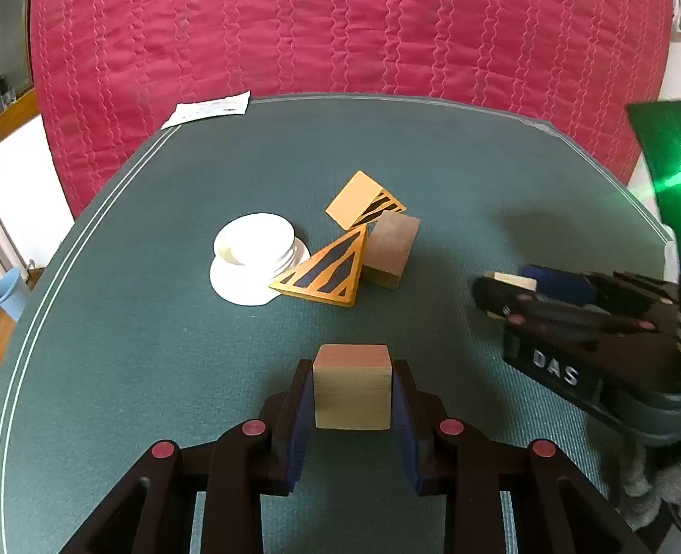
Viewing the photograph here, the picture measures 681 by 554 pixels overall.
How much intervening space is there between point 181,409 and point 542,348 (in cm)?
15.9

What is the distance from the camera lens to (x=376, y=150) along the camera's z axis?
320mm

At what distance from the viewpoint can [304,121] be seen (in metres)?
0.388

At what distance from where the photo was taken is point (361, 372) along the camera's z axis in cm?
11.1

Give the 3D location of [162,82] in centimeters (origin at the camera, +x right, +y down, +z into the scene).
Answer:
(-36.0, -38.9, 45.4)

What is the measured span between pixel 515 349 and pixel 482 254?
12.4 centimetres

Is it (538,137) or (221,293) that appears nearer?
(221,293)

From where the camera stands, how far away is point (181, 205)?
9.78 inches

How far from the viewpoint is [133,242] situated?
216mm

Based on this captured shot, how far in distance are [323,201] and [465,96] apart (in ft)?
1.677

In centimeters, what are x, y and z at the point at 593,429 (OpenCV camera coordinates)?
(14.1, 8.5, 11.4)

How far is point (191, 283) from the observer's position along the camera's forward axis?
185mm

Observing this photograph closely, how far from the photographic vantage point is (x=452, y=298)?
18.0 centimetres

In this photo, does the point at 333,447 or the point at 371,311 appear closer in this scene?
the point at 333,447

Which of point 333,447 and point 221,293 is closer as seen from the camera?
point 333,447

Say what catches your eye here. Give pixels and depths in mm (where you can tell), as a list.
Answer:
- brown block [390, 250]: 187 mm
- red quilt [353, 8]
- green table mat [151, 336]: 157 mm
- pale wooden cube [353, 386]: 112 mm
- saucer [240, 288]: 171 mm
- paper slip [206, 111]: 432 mm

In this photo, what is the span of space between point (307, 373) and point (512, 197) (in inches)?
10.66

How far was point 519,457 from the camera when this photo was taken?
63 mm
